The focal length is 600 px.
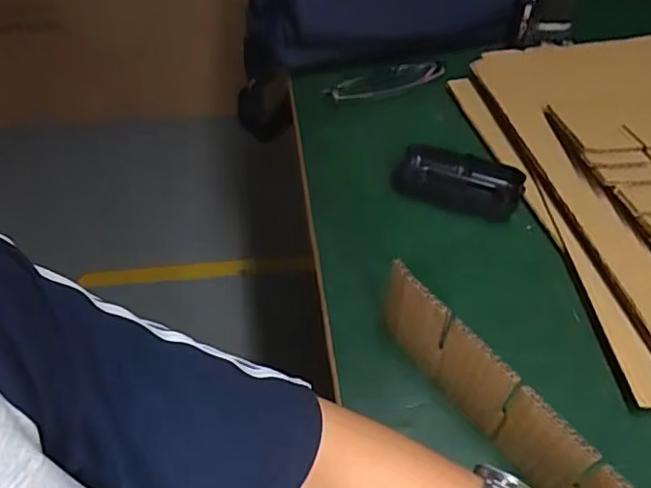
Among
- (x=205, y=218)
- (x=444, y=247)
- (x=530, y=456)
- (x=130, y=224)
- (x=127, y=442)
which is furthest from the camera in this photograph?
(x=130, y=224)

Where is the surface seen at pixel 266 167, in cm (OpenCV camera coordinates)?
(-9.5, -12.5, 97.6)

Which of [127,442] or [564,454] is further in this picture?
[564,454]

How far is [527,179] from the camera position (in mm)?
529

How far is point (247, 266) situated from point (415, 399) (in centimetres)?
90.3

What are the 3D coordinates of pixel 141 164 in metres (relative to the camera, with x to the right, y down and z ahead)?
(-0.429, -0.187, 1.404)

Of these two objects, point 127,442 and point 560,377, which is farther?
point 560,377

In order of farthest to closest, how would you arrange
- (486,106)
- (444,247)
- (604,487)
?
(486,106) > (444,247) > (604,487)

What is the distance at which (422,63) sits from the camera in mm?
640

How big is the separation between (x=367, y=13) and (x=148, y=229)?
858 millimetres

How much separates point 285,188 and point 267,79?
0.255m

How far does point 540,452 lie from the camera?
0.372 meters

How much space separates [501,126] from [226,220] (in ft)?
2.521

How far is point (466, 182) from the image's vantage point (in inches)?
21.79

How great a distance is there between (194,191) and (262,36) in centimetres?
69.3

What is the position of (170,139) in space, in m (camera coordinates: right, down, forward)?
(-0.340, -0.229, 1.321)

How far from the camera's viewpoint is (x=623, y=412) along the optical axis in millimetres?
428

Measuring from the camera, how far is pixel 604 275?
0.465m

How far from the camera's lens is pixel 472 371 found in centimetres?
38.7

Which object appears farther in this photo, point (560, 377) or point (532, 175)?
point (532, 175)

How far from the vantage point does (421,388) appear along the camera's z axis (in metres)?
0.446

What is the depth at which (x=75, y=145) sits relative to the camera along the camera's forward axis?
57.76 inches

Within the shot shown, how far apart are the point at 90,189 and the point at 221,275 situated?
410 millimetres
